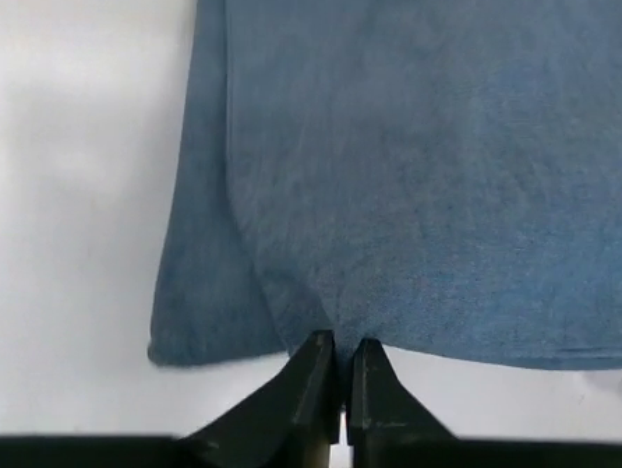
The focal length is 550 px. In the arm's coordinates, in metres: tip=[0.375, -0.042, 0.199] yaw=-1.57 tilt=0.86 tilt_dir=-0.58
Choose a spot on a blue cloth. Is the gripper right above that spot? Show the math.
Blue cloth: pixel (440, 88)
Spot straight below the gripper: (184, 262)
Offset right in the picture: about 0.159 m
Offset up in the picture: about 0.099 m
Picture right, in the arm's axes = (cos(yaw), sin(yaw)) = (cos(-1.57), sin(-1.57)) = (0.001, -1.000)
Picture up, in the arm's axes = (-sin(yaw), cos(yaw)) = (1.000, 0.001)
Move = offset right * picture right + offset up * picture up = 0.159 * (0.001, -1.000) + 0.099 * (1.000, 0.001) = (0.099, -0.159) m
Goal = tip + move = (0.375, -0.042) + (0.099, -0.159) = (0.474, -0.201) m
Length of the move = sqrt(0.099^2 + (-0.159)^2) = 0.187 m
Lined up (within 0.02 m)? 0.187 >= 0.02, so no
